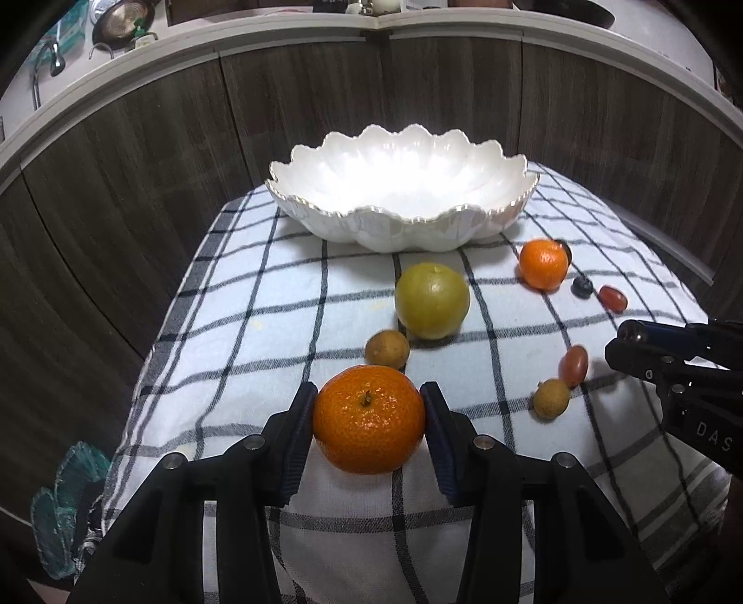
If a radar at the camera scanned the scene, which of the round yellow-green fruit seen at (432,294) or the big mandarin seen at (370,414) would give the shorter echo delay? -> The big mandarin.
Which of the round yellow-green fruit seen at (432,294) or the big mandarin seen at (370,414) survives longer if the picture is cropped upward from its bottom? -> The round yellow-green fruit.
